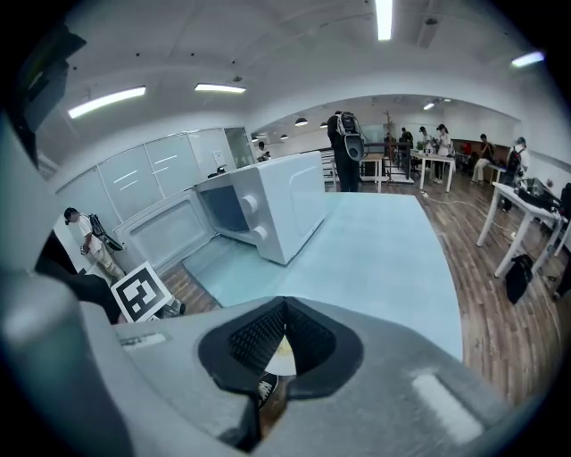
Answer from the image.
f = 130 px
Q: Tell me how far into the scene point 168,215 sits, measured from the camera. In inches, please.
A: 16in
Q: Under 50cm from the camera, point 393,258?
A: Yep
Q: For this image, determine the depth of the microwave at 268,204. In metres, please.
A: 0.25m
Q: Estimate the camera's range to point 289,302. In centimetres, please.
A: 10cm
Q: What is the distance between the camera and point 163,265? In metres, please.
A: 0.41m
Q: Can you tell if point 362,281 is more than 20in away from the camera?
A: Nope
